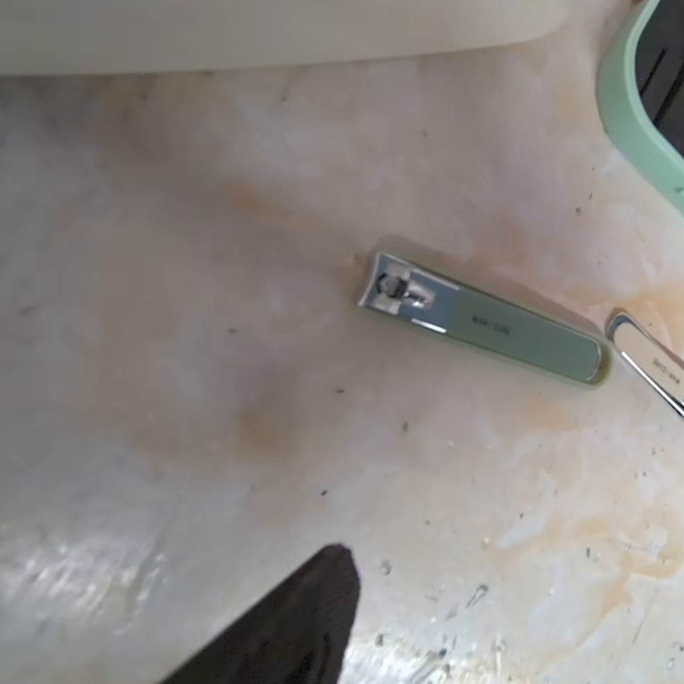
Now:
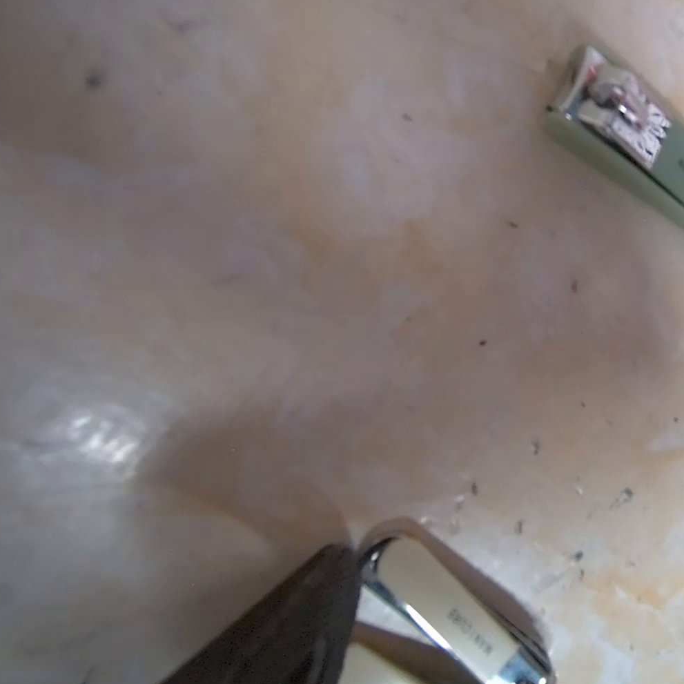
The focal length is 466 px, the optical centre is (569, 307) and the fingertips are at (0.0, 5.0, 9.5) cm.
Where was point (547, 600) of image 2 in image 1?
out of view
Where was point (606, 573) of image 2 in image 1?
[472, 662]
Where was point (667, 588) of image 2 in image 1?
[536, 663]
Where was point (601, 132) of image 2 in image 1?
[395, 315]
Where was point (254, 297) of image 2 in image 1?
[111, 500]
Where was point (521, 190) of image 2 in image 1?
[344, 362]
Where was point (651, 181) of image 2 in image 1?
[452, 338]
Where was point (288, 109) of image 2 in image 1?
[127, 349]
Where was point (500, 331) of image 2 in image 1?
[338, 479]
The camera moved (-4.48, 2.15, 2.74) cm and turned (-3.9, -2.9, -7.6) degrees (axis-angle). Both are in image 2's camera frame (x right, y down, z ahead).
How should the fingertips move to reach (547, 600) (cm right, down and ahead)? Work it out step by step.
In image 1: out of view, so can't triangulate
Estimated depth: about 11.7 cm
Right of the camera: about -0.6 cm
Down from the camera: about 6.9 cm
Offset = (right, down, depth) - fingertips = (-0.6, 6.9, 11.7) - (0.0, 5.0, 9.5) = (-0.6, 1.9, 2.2) cm
Between the fingers? no
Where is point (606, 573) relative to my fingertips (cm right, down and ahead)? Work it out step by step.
In image 1: (472, 662)
Lens distortion: small
Corrected for the turn = (472, 662) rotated by (3.9, 2.9, 7.6) degrees = (459, 598)
Parallax in x = 459 - 606 = -147 px
Pixels from centre = 459 - 569 = -110 px
Depth = (focal length * move right - pixels from centre * move ahead) / parallax = (466 * (-4.48) - (-110) * 2.74) / (-147) = (-2087.68 - (-301.4)) / (-147) = -1786.28 / (-147) = 12.2 cm
Right of the camera: about 1.0 cm
Down from the camera: about 6.5 cm
Offset = (right, down, depth) - fingertips = (1.0, 6.5, 12.2) - (0.0, 5.0, 9.5) = (1.0, 1.5, 2.7) cm
Between the fingers? no
